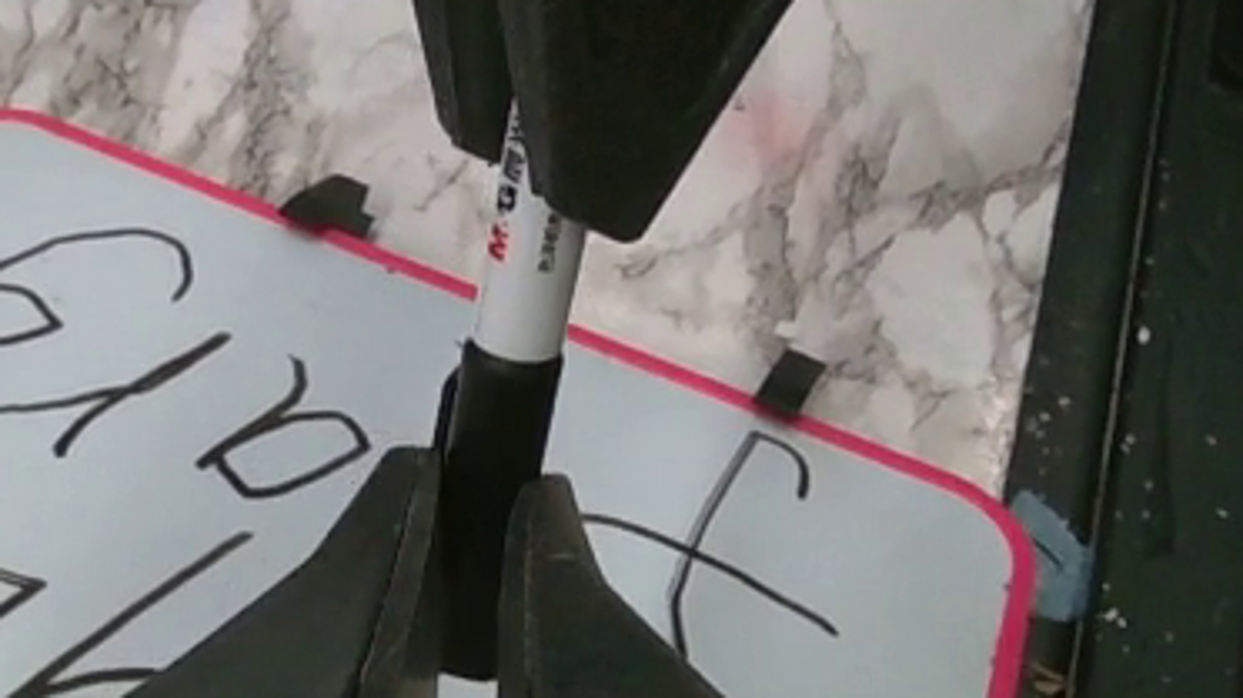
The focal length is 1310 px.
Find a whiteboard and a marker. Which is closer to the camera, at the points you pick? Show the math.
Whiteboard: pixel (28, 399), depth ~ 32.6 cm
Marker: pixel (496, 409), depth ~ 13.8 cm
Comparison: 13.8 < 32.6
Answer: marker
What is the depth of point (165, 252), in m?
0.378
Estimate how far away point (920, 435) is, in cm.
39.1
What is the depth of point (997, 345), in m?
0.400
